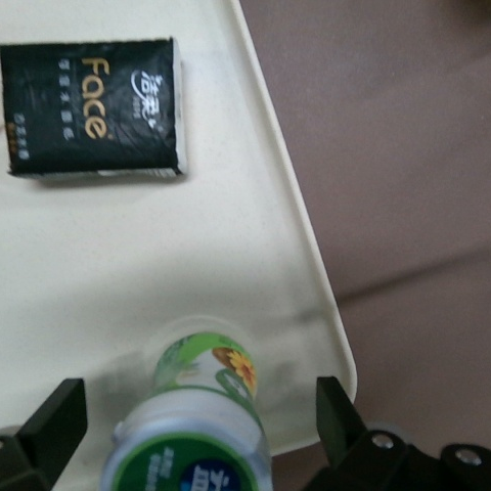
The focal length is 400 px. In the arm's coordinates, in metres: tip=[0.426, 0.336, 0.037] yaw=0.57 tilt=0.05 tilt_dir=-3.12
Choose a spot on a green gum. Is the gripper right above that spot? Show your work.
Green gum: pixel (195, 423)
Spot straight below the gripper: (204, 381)
Error right in the picture ~ 0.003 m
Error up in the picture ~ 0.007 m, after correcting for the viewing angle (in raw pixels, the point is below the landing spot)
Picture right, in the arm's axes = (cos(yaw), sin(yaw)) = (cos(0.57), sin(0.57)) = (0.842, 0.540)
Picture up, in the arm's axes = (-sin(yaw), cos(yaw)) = (-0.540, 0.842)
Move = error right * picture right + error up * picture up = 0.003 * (0.842, 0.540) + 0.007 * (-0.540, 0.842) = (-0.001, 0.008) m
Target = tip + move = (0.426, 0.336) + (-0.001, 0.008) = (0.425, 0.344) m
Distance to move = sqrt((-0.001)**2 + 0.008**2) = 0.008 m
Lined up (within 0.02 m)? 0.008 < 0.02, so yes
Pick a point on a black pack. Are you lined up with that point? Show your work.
Black pack: pixel (92, 107)
Spot straight below the gripper: (204, 381)
Error right in the picture ~ -0.044 m
Error up in the picture ~ 0.110 m
Picture right, in the arm's axes = (cos(yaw), sin(yaw)) = (cos(0.57), sin(0.57)) = (0.842, 0.540)
Picture up, in the arm's axes = (-sin(yaw), cos(yaw)) = (-0.540, 0.842)
Move = error right * picture right + error up * picture up = -0.044 * (0.842, 0.540) + 0.110 * (-0.540, 0.842) = (-0.096, 0.069) m
Target = tip + move = (0.426, 0.336) + (-0.096, 0.069) = (0.330, 0.405) m
Distance to move = sqrt((-0.096)**2 + 0.069**2) = 0.118 m
Lined up (within 0.02 m)? 0.118 >= 0.02, so no
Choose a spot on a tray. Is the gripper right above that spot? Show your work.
Tray: pixel (51, 298)
Spot straight below the gripper: (204, 381)
Error right in the picture ~ -0.081 m
Error up in the picture ~ 0.024 m
Picture right, in the arm's axes = (cos(yaw), sin(yaw)) = (cos(0.57), sin(0.57)) = (0.842, 0.540)
Picture up, in the arm's axes = (-sin(yaw), cos(yaw)) = (-0.540, 0.842)
Move = error right * picture right + error up * picture up = -0.081 * (0.842, 0.540) + 0.024 * (-0.540, 0.842) = (-0.081, -0.024) m
Target = tip + move = (0.426, 0.336) + (-0.081, -0.024) = (0.345, 0.312) m
Distance to move = sqrt((-0.081)**2 + (-0.024)**2) = 0.084 m
Lined up (within 0.02 m)? 0.084 >= 0.02, so no
